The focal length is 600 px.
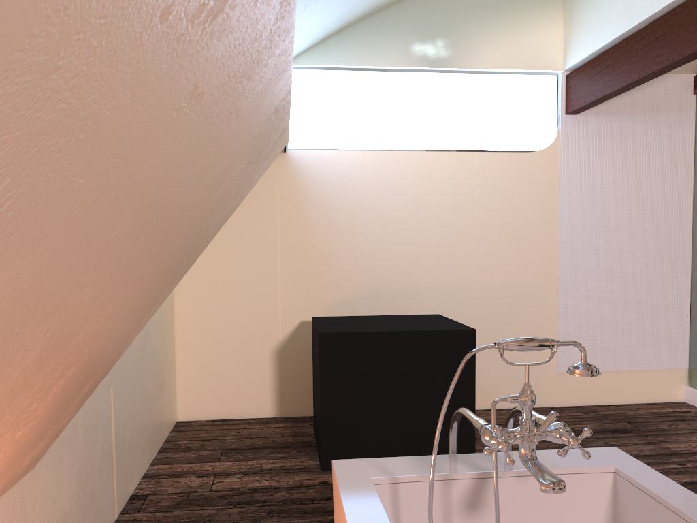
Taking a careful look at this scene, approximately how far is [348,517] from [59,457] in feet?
4.20

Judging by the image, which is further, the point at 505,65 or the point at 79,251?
the point at 505,65

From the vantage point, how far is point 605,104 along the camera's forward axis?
4.52m

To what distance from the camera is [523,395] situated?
4.41ft

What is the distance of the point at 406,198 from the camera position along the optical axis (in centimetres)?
438

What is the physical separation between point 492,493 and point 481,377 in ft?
10.1

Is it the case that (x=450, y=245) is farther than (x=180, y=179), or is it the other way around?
(x=450, y=245)

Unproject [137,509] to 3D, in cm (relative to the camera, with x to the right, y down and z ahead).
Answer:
(-101, 107, 287)

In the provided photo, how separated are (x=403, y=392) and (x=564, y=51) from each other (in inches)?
114

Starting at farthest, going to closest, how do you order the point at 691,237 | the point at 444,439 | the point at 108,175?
the point at 691,237 → the point at 444,439 → the point at 108,175

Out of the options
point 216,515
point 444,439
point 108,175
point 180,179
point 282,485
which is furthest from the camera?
point 444,439

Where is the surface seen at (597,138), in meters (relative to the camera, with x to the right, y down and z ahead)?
(1.87, -1.10, 4.52)

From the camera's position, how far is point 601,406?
4.61 metres

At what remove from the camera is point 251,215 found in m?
4.27

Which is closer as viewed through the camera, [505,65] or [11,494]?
[11,494]

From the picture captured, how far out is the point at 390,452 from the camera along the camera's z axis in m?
3.36

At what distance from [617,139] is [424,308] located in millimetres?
1933

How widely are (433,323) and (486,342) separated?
3.54 feet

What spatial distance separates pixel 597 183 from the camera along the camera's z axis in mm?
4529

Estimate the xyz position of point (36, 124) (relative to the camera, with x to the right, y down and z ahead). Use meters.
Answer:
(-0.22, -0.11, 0.43)

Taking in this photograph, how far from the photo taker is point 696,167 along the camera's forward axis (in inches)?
180

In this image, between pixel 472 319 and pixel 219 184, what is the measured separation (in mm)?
3456

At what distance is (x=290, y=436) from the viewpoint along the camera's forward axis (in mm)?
3947
